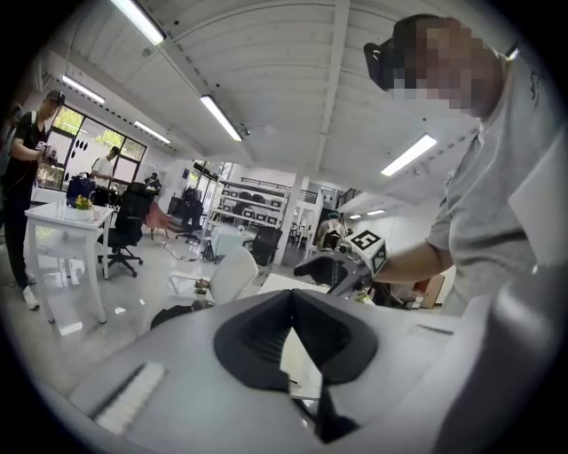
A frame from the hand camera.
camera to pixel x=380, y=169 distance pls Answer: 270 centimeters
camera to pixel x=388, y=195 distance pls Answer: 330 centimeters
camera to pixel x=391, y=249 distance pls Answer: 394 centimeters
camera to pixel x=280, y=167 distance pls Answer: 379 centimeters
